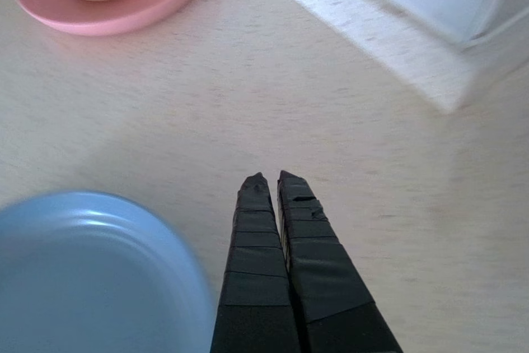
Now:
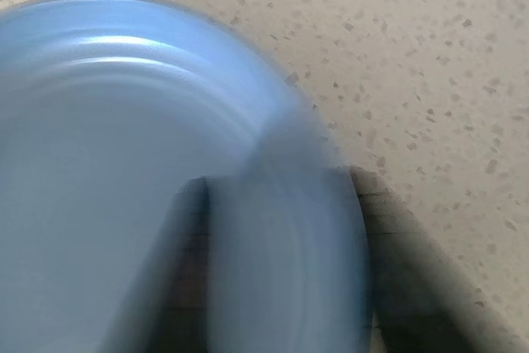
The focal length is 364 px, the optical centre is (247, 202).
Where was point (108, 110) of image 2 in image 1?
[79, 251]
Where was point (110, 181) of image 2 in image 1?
[79, 295]
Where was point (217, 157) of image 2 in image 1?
[147, 272]
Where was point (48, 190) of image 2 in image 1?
[36, 306]
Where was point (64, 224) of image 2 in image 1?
[47, 328]
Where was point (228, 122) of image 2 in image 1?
[153, 252]
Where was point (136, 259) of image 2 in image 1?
[97, 343]
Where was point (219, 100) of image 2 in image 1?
[147, 240]
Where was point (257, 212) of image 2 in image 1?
[172, 302]
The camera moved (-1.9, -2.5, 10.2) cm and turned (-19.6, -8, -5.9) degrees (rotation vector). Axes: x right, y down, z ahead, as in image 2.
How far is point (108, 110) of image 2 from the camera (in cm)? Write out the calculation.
Match in image 1: (79, 251)
Lens distortion: small
Without the rotation = (79, 251) rotated by (19.6, 8, 5.9) degrees = (137, 111)
Parallax in x = 137 - 108 = 29 px
Pixels from centre = 137 - 247 = -110 px
Depth = (focal length * move right - pixels from centre * move ahead) / parallax = (364 * (-1.9) - (-110) * 10.2) / 29 = (-691.6 - (-1122)) / 29 = 430.4 / 29 = 14.8 cm
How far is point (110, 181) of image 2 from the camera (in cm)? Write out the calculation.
Match in image 1: (79, 295)
Lens distortion: small
Without the rotation = (79, 295) rotated by (19.6, 8, 5.9) degrees = (138, 153)
Parallax in x = 138 - 110 = 28 px
Pixels from centre = 138 - 247 = -109 px
Depth = (focal length * move right - pixels from centre * move ahead) / parallax = (364 * (-1.9) - (-109) * 10.2) / 28 = (-691.6 - (-1111.8)) / 28 = 420.2 / 28 = 15.0 cm
